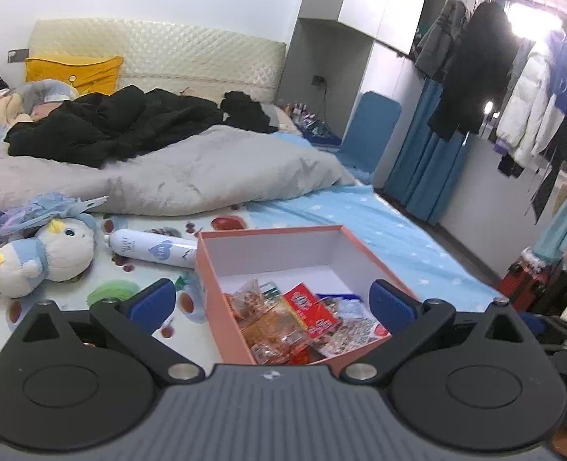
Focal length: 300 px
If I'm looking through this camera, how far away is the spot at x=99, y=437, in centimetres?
The depth is 3.6 cm.
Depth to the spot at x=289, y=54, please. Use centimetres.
I'd say 199.8 cm.
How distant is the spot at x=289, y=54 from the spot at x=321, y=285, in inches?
The distance is about 76.9 in.
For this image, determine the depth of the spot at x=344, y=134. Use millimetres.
Depth: 2128 mm.
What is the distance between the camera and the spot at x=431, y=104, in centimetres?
Roughly 220.2 cm.
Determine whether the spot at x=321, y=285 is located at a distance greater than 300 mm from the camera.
yes
